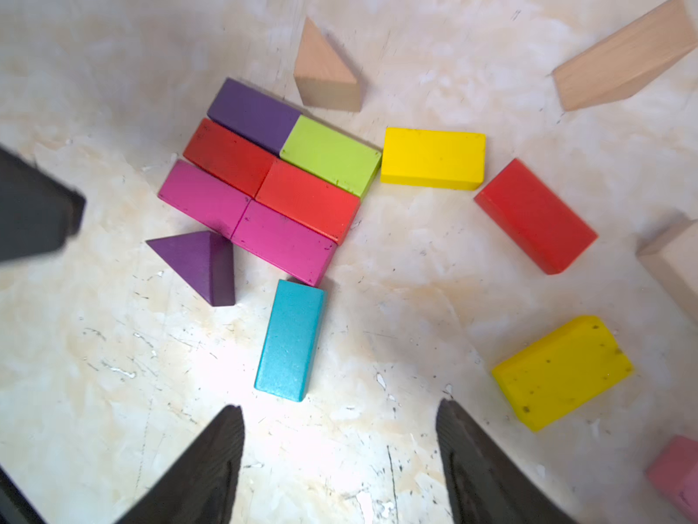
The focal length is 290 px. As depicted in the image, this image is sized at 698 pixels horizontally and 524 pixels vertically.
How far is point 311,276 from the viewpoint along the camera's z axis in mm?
177

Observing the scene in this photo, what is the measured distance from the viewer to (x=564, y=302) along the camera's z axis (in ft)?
0.59

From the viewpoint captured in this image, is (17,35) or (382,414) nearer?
(382,414)

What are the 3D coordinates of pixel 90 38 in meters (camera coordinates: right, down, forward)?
(-0.214, -0.172, 0.228)

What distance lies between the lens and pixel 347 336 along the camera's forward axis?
0.19 meters

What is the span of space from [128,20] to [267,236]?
0.713ft

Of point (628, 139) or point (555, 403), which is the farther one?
point (628, 139)

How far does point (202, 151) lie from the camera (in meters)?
0.19

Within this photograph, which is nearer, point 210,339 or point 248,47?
point 210,339

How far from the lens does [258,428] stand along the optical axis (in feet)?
0.60

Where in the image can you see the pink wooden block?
[696, 476]

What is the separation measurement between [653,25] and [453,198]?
131 millimetres

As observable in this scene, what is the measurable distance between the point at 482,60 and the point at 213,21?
20.5 centimetres

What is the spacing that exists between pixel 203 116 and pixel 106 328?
15.6cm

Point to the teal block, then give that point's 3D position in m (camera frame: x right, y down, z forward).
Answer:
(290, 339), at (-0.035, 0.042, 0.174)

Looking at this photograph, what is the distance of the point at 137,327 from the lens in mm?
196

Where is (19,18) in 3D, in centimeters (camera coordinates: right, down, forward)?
(-28.6, -19.7, 23.6)

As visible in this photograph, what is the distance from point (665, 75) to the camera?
0.633ft

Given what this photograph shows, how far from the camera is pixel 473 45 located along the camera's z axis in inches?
8.05
